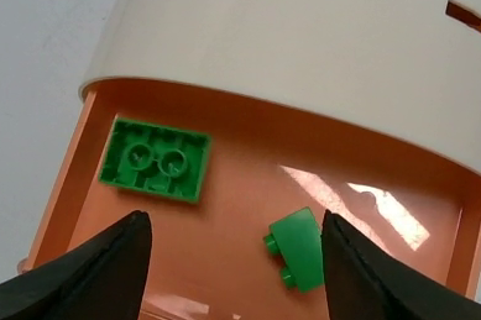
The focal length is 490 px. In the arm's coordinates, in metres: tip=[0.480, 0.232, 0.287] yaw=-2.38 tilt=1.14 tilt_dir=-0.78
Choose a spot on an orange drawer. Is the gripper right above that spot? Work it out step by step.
Orange drawer: at (231, 224)
Spot straight below the gripper: (254, 246)
Gap right in the image ≈ -0.010 m
Gap up in the image ≈ 0.011 m
Image right, in the arm's axes = (cos(yaw), sin(yaw)) = (cos(-2.38), sin(-2.38)) = (-0.724, -0.690)
Image up, in the arm's axes = (-sin(yaw), cos(yaw)) = (0.690, -0.724)
Move = gap right * image right + gap up * image up = -0.010 * (-0.724, -0.690) + 0.011 * (0.690, -0.724) = (0.015, -0.001) m
Goal = tip + move = (0.480, 0.232) + (0.015, -0.001) = (0.495, 0.231) m
Length of the move = sqrt(0.015^2 + (-0.001)^2) = 0.015 m
Lined up (within 0.02 m)? 0.015 < 0.02, so yes
